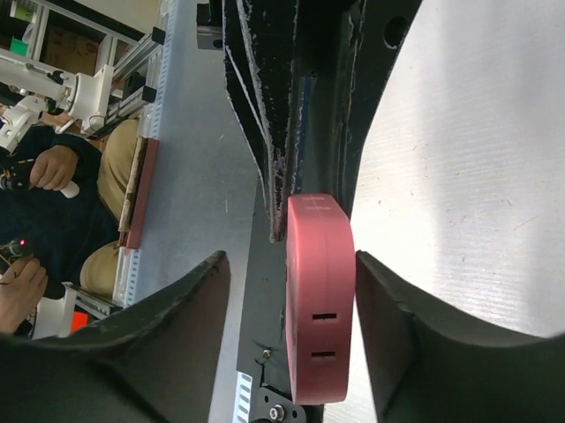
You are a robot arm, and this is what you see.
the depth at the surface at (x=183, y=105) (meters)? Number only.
0.633
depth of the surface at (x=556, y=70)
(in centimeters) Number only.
21.8
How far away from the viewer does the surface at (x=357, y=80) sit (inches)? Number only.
5.4
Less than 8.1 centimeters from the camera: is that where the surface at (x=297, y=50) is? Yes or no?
no
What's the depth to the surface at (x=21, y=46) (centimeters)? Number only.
236.1
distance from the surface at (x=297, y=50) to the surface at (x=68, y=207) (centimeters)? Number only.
100.1
